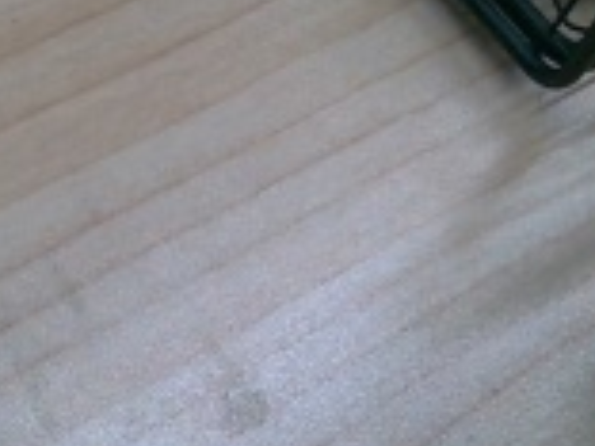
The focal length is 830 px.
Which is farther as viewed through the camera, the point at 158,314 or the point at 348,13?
the point at 348,13

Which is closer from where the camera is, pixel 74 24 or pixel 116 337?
pixel 116 337

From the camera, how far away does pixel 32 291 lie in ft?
0.32

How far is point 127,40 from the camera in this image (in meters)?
0.12

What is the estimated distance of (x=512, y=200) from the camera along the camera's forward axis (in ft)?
0.37

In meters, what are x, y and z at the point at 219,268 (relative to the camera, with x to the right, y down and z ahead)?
(-0.010, 0.006, 0.103)

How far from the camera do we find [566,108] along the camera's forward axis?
12.1cm

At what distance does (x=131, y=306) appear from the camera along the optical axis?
0.326ft

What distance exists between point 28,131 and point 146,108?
1.6cm

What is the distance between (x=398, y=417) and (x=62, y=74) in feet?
0.21

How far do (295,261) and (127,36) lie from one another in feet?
0.14

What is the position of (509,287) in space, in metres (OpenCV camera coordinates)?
(0.026, 0.008, 0.107)

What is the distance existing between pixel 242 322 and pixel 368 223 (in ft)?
0.07

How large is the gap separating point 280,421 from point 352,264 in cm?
2.2

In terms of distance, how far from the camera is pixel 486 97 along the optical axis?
0.396 ft

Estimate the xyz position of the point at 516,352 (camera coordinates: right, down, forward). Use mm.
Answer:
(26, 16, 103)

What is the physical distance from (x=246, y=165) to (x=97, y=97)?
23mm

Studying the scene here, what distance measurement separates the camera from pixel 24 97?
11.1 centimetres

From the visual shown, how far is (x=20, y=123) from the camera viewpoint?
109mm

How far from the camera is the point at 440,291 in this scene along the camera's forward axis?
10.6 centimetres
